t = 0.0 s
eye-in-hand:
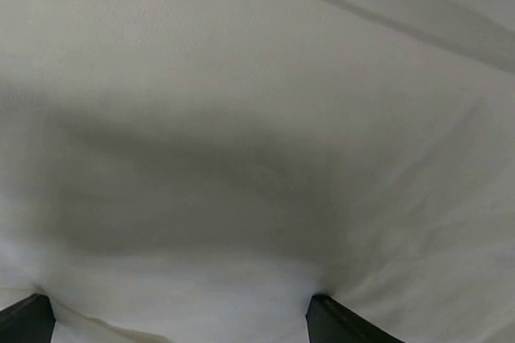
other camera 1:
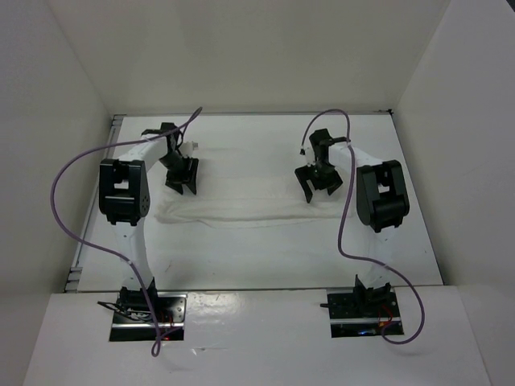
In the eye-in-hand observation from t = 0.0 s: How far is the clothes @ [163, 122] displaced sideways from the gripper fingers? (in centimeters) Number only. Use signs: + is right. -0.2
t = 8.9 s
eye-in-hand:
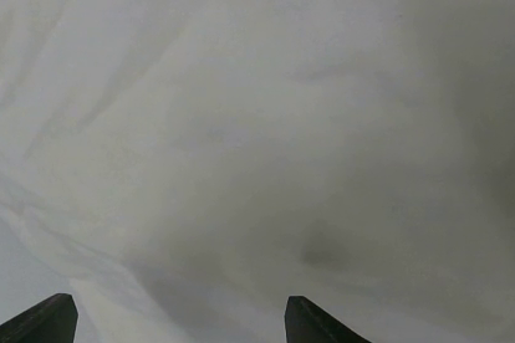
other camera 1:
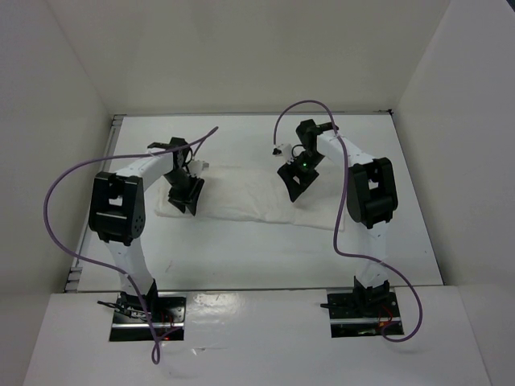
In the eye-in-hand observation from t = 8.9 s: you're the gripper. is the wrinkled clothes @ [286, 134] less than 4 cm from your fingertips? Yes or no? No.
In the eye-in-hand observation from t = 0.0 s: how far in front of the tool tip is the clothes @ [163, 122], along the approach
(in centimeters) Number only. 1.1
